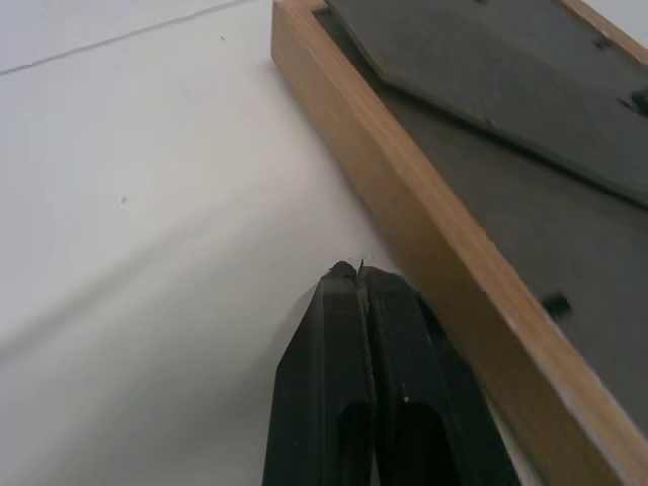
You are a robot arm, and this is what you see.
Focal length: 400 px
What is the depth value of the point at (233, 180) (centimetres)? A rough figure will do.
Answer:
approximately 11 centimetres
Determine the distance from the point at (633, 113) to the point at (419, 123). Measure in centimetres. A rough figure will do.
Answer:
approximately 8 centimetres
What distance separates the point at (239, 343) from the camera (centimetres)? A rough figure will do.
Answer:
approximately 9 centimetres
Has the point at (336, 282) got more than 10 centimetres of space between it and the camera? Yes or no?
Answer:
no
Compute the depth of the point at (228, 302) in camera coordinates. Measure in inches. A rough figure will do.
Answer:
approximately 4 inches
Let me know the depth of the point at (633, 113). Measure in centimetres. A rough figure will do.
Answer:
approximately 13 centimetres
